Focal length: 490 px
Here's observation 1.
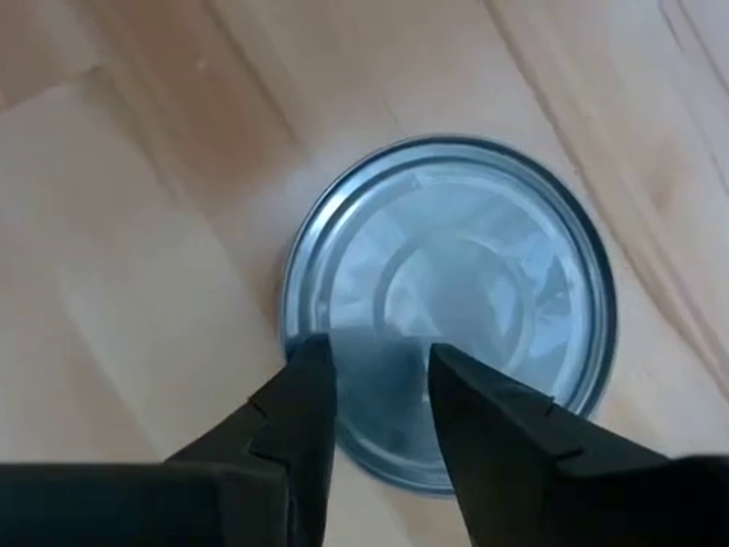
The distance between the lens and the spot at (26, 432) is 12.0 centimetres.
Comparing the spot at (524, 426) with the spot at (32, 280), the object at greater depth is the spot at (32, 280).
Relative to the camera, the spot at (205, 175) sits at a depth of 13.6 centimetres.
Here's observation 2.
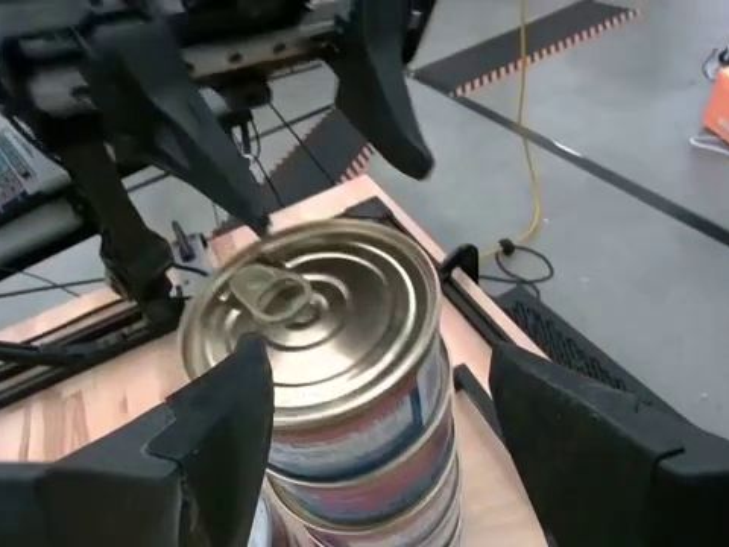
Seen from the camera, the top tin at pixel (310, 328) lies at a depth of 15.2 centimetres.
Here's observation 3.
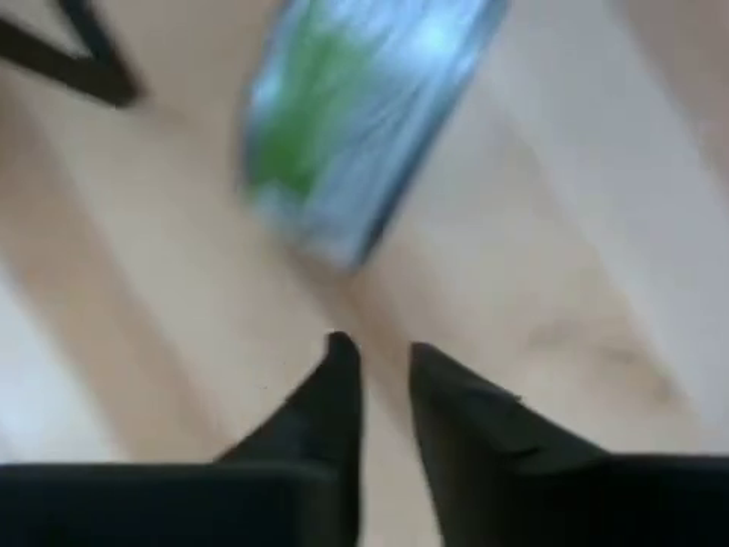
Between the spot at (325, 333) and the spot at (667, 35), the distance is 14.4 centimetres.
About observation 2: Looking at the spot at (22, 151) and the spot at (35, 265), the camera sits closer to the spot at (35, 265).
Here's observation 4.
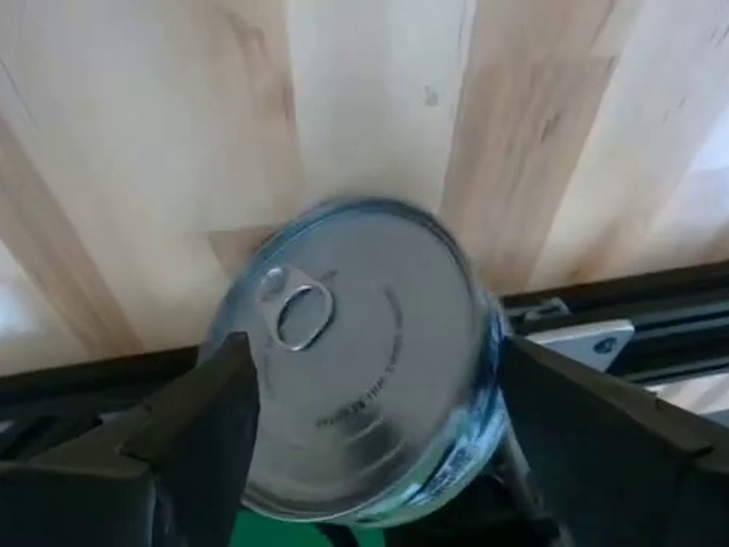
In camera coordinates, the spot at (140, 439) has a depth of 6.2 centimetres.
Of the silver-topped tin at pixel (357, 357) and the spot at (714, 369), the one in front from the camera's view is the silver-topped tin at pixel (357, 357).
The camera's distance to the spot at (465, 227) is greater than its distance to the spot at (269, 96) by 5.2 centimetres.
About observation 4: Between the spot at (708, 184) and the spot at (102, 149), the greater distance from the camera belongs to the spot at (708, 184).
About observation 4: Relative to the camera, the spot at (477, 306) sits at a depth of 11.6 centimetres.
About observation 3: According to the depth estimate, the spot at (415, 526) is 17.3 centimetres from the camera.
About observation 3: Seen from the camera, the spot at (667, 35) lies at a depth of 15.7 centimetres.
